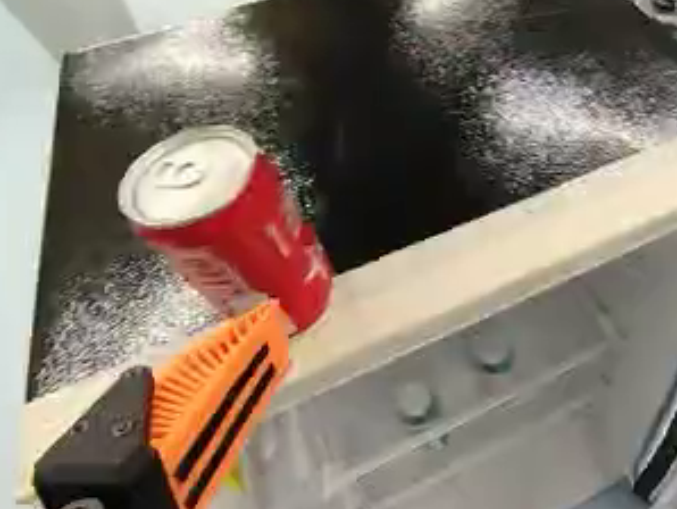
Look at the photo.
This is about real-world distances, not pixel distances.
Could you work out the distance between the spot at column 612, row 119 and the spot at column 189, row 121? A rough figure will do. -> 316 mm
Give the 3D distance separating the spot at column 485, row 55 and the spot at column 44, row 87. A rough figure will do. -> 2074 mm
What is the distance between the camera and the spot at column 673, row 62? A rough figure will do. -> 350 mm
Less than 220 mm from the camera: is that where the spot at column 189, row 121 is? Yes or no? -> no
